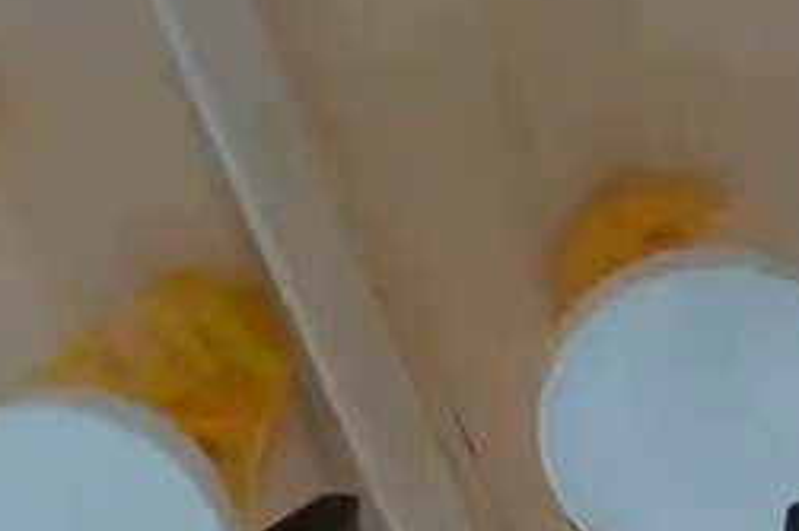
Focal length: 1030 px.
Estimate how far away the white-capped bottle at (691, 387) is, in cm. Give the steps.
Physical size ≈ 4.4 cm
Edge pixels: (573, 527), (789, 272)
Apparent size = √((789 − 573)² + (527 − 272)²) = 334 px
Distance from the camera = focal length × physical size / apparent size = 1030 × 4.4 / 334 = 13.6 cm
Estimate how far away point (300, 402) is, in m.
0.21
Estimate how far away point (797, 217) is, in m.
0.19
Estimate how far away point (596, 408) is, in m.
0.13
